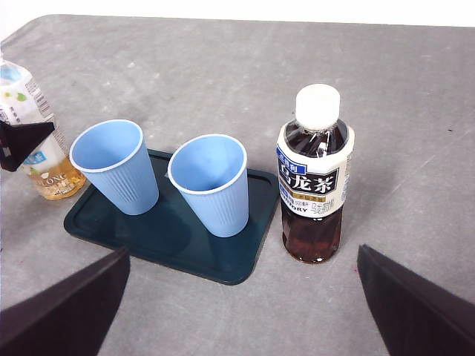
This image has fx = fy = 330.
(1) Is the ribbed blue plastic cup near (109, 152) neither left of the centre nor in the exact middle of the photo?
Solution: no
(2) From the camera's view, which side of the bottle near (315, 142) faces away from the ribbed blue plastic cup, right or left, so a sideways reach there won't hit the ribbed blue plastic cup?
Solution: right
(3) If a radar at the camera scanned the scene, which of the bottle near (315, 142) or the ribbed blue plastic cup would give the longer echo delay?
Solution: the ribbed blue plastic cup
(4) Where, left or right, would the bottle near (315, 142) be in a top-bottom flipped copy of the picture?
Solution: right
